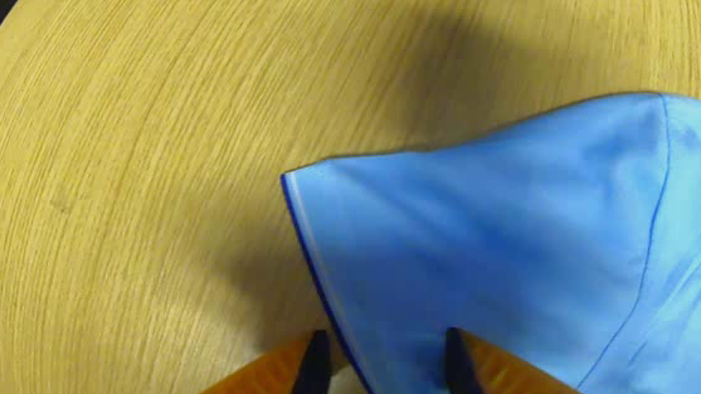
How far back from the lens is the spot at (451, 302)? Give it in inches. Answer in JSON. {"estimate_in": 5.6}
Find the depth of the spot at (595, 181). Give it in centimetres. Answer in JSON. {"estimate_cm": 14.1}
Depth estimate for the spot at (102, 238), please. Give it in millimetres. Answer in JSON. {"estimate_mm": 157}
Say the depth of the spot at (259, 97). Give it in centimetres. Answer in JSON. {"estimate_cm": 15.6}
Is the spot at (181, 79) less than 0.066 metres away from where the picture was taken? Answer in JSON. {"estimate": false}
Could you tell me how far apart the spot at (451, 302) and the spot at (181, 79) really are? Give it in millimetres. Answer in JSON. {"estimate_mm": 154}
